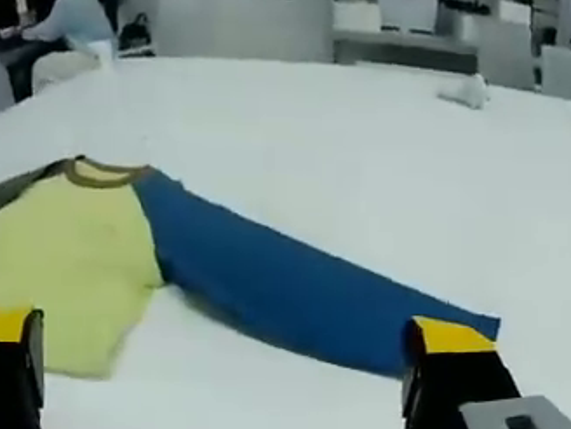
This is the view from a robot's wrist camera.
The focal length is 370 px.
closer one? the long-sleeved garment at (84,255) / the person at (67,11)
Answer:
the long-sleeved garment
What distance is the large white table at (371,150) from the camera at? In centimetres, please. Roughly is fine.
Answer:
56 cm
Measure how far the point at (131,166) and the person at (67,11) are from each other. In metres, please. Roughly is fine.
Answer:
1.89 m
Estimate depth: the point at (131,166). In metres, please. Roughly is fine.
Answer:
0.49 m
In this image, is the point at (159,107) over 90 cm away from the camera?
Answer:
no
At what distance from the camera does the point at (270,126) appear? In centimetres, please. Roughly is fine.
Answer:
62 cm
